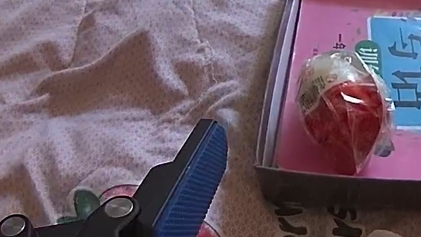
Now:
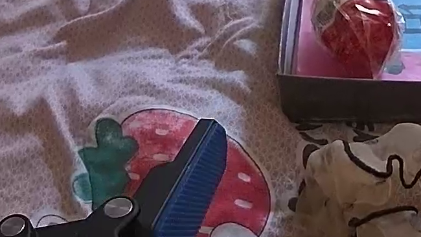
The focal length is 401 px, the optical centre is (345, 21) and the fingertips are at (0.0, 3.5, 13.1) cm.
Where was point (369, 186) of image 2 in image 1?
out of view
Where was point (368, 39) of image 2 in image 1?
[353, 131]
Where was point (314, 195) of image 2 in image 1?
out of view
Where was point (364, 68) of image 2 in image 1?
[348, 159]
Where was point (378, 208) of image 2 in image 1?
out of view
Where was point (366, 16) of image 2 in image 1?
[352, 106]
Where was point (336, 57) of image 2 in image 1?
[319, 144]
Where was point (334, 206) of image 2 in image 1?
out of view
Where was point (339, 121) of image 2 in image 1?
[320, 207]
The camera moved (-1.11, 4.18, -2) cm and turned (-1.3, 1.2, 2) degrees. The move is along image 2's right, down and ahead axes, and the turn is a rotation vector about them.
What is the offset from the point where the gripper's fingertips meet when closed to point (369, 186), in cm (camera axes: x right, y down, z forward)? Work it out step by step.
In image 1: out of view, so can't triangulate
Estimated depth ~ 15.1 cm
Right of the camera ~ 1.0 cm
Down from the camera ~ 6.6 cm
From the fingertips = (right, down, depth) - fingertips = (1.0, 6.6, 15.1) - (0.0, 3.5, 13.1) = (1.0, 3.1, 2.0) cm
Between the fingers? no
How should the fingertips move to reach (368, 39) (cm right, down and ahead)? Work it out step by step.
In image 1: (353, 131)
Lens distortion: small
With the camera's turn undone = (353, 131) rotated by (1.3, -1.2, -2) degrees = (348, 121)
Shift in y = 121 - 39 = 82 px
Pixels from centre = 121 - 21 = 100 px
Depth = (focal length * move down - pixels from centre * move ahead) / shift = (401 * 4.18 - 100 * (-2)) / 82 = (1676.18 - (-200)) / 82 = 1876.18 / 82 = 22.9 cm
Right of the camera = (x - centre x) * depth / focal length = (368 - 345) * 22.9 / 401 = 1.3 cm
Down from the camera = (y - centre y) * depth / focal length = (39 - 21) * 22.9 / 401 = 1.0 cm
From the fingertips = (right, down, depth) - fingertips = (1.3, 1.0, 22.9) - (0.0, 3.5, 13.1) = (1.3, -2.5, 9.8) cm
Between the fingers? no
